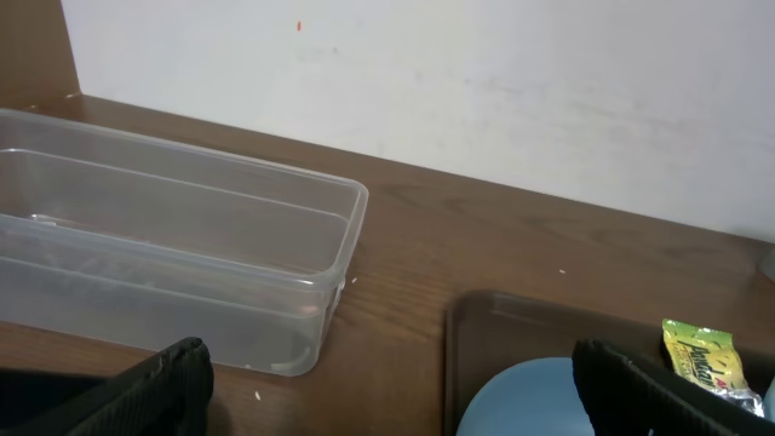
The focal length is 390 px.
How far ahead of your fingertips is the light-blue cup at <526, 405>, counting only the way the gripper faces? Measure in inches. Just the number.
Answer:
4.9
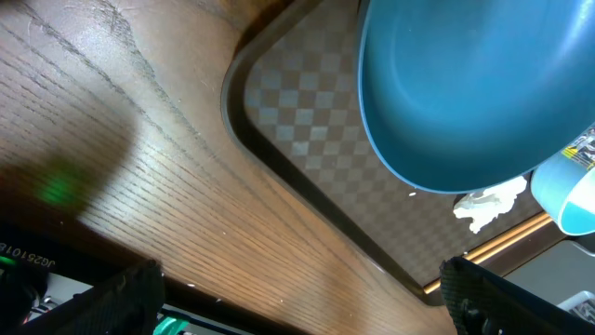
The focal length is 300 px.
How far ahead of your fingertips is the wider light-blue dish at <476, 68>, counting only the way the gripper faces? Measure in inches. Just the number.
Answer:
6.2
